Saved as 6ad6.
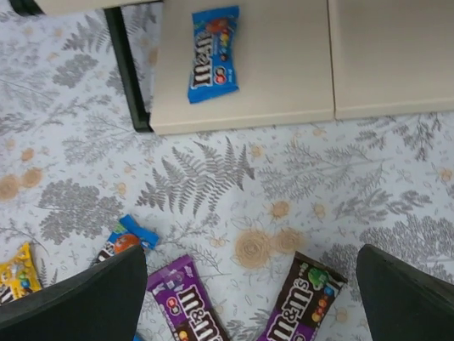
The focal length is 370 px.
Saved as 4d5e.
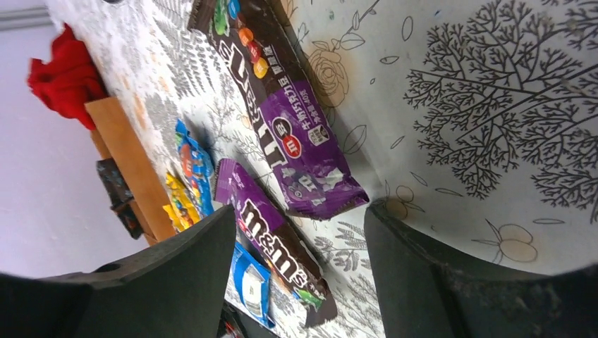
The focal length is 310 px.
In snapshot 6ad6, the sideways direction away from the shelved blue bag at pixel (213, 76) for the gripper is right.
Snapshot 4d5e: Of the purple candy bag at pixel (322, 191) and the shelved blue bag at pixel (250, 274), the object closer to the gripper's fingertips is the purple candy bag.
